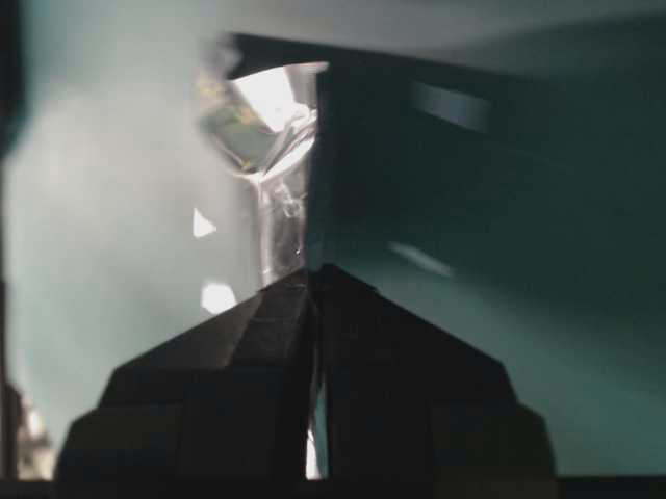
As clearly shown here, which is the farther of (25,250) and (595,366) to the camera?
(25,250)

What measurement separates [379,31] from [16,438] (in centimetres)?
53.8

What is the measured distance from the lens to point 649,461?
154 mm

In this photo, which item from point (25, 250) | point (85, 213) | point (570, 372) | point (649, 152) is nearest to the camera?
point (649, 152)

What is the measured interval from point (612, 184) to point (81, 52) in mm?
337

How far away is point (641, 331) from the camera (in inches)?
5.89

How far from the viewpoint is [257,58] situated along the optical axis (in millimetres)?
254

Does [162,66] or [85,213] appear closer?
[162,66]

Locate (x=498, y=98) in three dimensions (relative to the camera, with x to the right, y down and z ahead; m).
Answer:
(0.043, -0.041, 0.171)

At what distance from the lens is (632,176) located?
0.147m

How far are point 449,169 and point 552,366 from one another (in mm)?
59

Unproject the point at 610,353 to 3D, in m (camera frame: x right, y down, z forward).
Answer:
(0.065, 0.022, 0.156)

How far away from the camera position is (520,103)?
166 millimetres

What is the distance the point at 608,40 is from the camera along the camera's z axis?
148 millimetres

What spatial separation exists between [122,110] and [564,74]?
26.4cm

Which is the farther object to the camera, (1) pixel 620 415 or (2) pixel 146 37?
(2) pixel 146 37

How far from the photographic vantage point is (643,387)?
0.153 metres

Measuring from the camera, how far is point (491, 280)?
0.584ft

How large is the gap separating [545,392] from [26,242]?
45.3cm

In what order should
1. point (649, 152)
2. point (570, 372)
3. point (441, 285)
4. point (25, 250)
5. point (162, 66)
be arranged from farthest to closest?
point (25, 250) → point (162, 66) → point (441, 285) → point (570, 372) → point (649, 152)

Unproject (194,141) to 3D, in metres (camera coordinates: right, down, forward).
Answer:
(-0.060, -0.052, 0.301)

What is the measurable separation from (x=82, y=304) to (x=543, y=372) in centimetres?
34.4

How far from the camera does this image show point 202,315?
310mm
